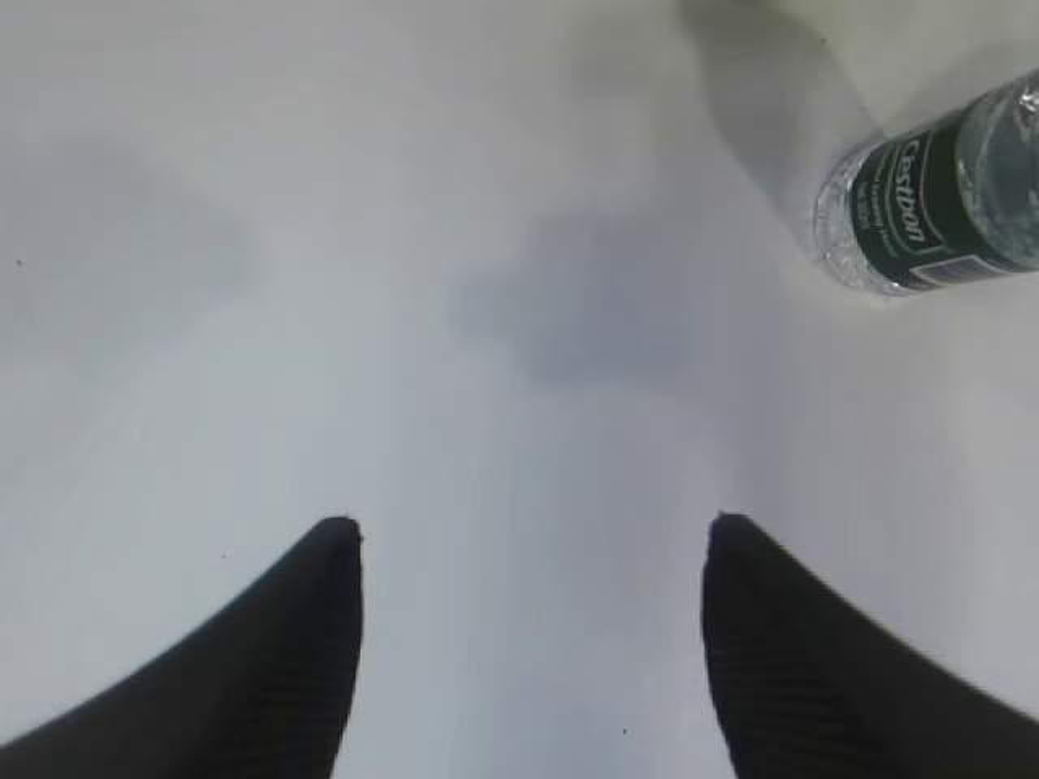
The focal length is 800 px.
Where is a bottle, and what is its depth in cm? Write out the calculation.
Position in the image: (929, 210)
Opposite edges: (922, 127), (950, 284)
Apparent size = √((950 − 922)² + (284 − 127)²) = 159 px
Physical size ≈ 5.2 cm
Distance from the camera = focal length × physical size / apparent size = 800 × 5.2 / 159 = 26.2 cm
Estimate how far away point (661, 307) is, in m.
0.30
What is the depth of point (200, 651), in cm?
8.2
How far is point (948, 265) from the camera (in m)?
0.26
